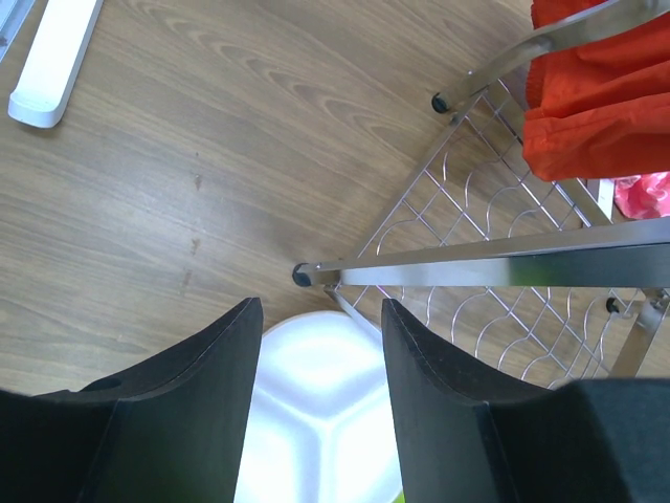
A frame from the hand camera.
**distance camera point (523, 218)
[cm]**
I'd estimate 52.1 cm.

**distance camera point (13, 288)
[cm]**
I'd estimate 32.2 cm.

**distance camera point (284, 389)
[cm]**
I'd estimate 37.0 cm.

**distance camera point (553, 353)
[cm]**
I'd estimate 53.2 cm.

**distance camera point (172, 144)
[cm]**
I'd estimate 37.0 cm.

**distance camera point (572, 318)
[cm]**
I'd estimate 54.7 cm.

